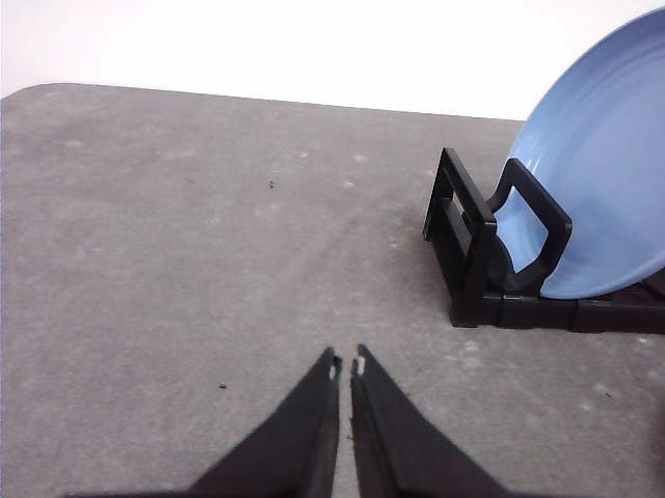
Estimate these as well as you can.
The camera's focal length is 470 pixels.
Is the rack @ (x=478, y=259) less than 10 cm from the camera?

No.

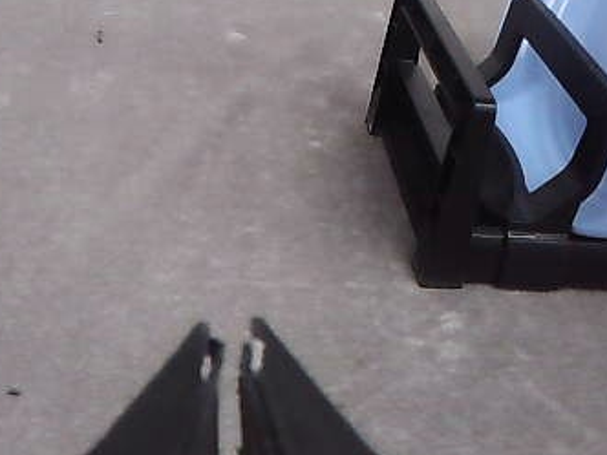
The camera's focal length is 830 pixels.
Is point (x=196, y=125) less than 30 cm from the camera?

No.

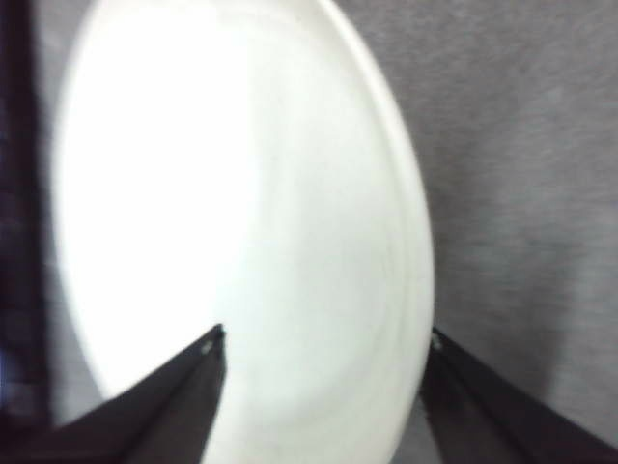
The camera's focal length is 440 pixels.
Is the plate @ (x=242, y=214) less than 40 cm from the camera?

Yes.

